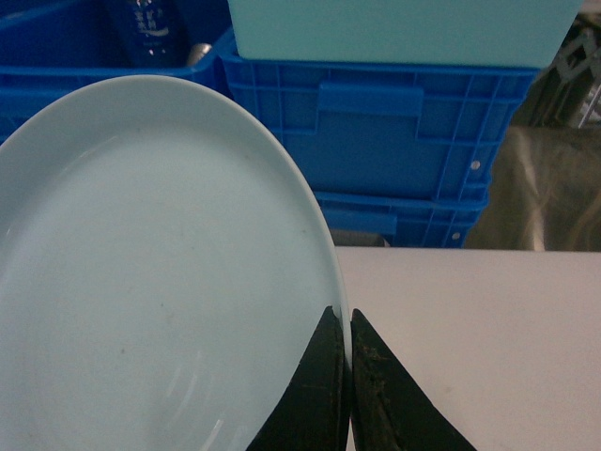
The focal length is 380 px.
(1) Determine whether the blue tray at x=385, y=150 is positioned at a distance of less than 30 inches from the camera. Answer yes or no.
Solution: yes
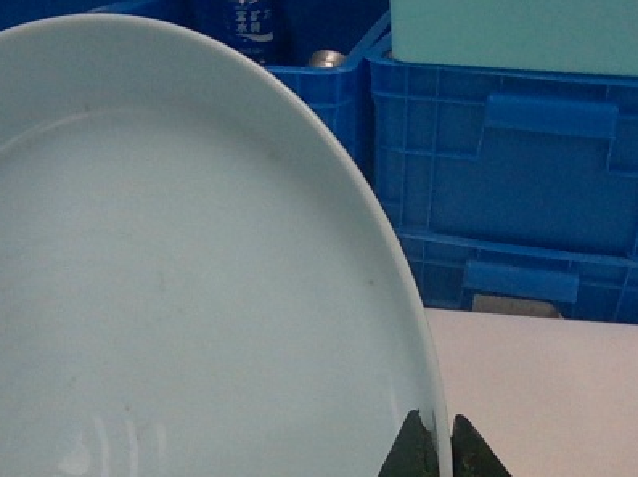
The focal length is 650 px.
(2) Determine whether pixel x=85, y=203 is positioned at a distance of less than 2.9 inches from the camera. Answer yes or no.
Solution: no
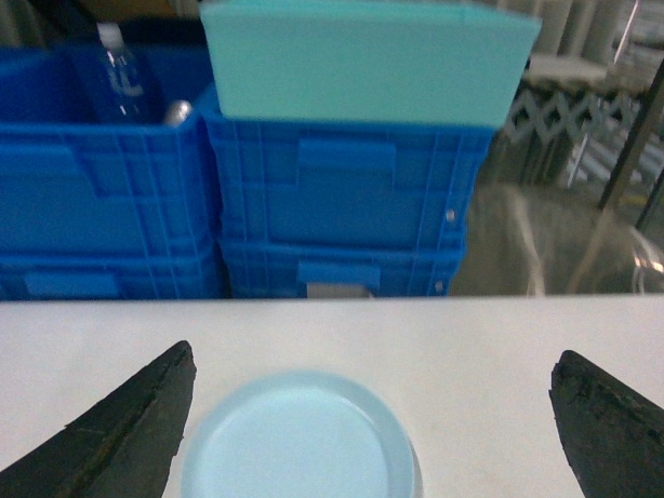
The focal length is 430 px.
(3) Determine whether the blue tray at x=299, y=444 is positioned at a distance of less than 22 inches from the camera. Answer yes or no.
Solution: yes
